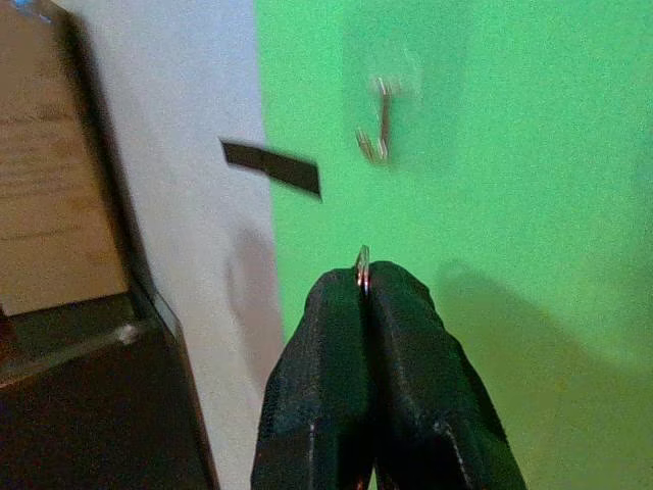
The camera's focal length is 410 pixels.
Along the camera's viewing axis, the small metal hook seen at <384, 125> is 0.14 meters out.
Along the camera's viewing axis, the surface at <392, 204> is 0.14 meters out.
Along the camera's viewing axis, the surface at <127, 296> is 0.63 meters out.
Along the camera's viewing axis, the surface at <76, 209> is 0.56 meters out.
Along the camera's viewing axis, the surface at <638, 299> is 0.09 meters out.
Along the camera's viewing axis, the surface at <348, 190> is 0.16 meters out.
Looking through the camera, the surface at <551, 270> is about 0.10 meters away.
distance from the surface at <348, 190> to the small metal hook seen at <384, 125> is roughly 0.03 meters
